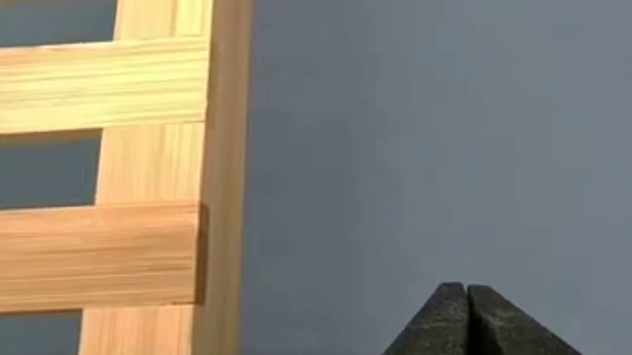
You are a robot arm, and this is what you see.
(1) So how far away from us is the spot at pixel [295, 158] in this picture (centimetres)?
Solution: It's roughly 28.7 cm from the lens.
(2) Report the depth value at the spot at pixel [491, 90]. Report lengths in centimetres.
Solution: Around 27.6 cm.
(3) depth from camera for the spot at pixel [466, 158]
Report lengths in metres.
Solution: 0.269 m from the camera.
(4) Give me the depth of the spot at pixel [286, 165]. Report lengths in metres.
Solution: Its depth is about 0.287 m.
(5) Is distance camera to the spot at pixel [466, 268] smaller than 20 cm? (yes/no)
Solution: No
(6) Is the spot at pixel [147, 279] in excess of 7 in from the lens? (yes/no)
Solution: No
